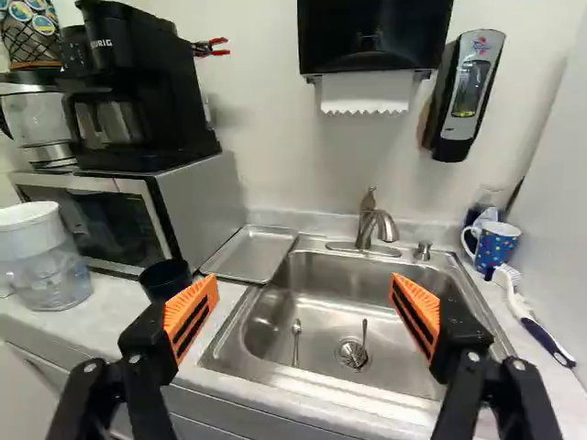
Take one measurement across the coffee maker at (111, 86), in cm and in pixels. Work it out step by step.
Physical size ≈ 30.6 cm
Opposite edges: (65, 97), (194, 67)
Size in pixels = √((194 − 65)² + (97 − 67)²) = 132 px
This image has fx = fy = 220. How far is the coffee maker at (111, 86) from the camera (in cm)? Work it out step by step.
Depth = focal length × physical size ÷ size in pixels = 220 × 30.6 ÷ 132 = 51.0 cm
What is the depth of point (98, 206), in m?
0.538
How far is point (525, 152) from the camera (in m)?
0.614
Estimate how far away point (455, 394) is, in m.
0.088
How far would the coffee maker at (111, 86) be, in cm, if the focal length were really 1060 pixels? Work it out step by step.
Depth = focal length × physical size ÷ size in pixels = 1060 × 30.6 ÷ 132 = 245.7 cm
